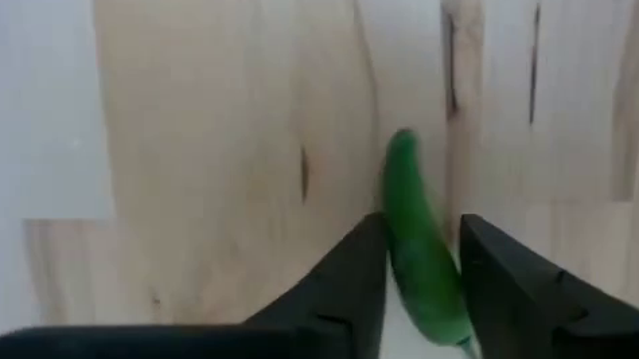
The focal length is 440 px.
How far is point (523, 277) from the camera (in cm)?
7.1
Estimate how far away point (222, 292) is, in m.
0.109
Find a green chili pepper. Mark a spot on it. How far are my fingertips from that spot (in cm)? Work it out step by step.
Where the fingertips would meet: at (423, 235), depth ≈ 10.9 cm
Green chili pepper: at (409, 205), depth ≈ 9.7 cm
Ahead = object depth − fingertip depth = 9.7 − 10.9 = -1.2 cm
Right of the fingertips ≈ -0.4 cm
Down from the fingertips ≈ -0.9 cm
Straight-line distance = √(ahead² + right² + down²) = √((-1.2)² + (-0.4)² + (-0.9)²) = 1.6 cm
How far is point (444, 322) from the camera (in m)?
0.096
